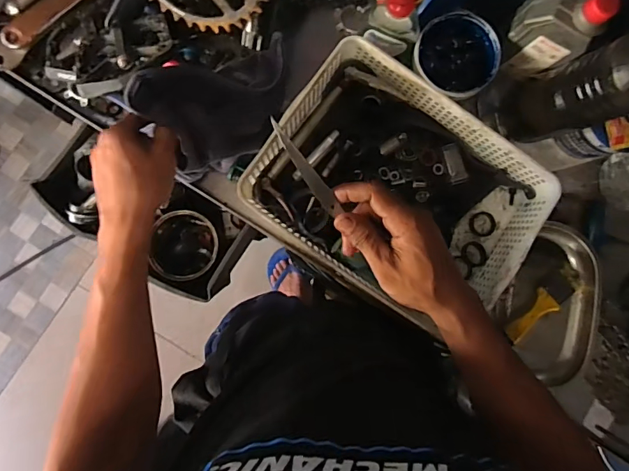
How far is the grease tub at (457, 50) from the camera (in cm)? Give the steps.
Opposite edges: (458, 11), (458, 100)
Actual span: about 11.4 cm
Span in the image = 100 - 11 = 89 px
Focal length: about 440 px
Depth = focal length * actual span / span in the image = 440 * 11.4 / 89 = 56.4 cm
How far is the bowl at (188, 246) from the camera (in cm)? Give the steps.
Opposite edges: (184, 209), (184, 282)
Actual span: about 10.9 cm
Span in the image = 282 - 209 = 73 px
Depth = focal length * actual span / span in the image = 440 * 10.9 / 73 = 65.7 cm
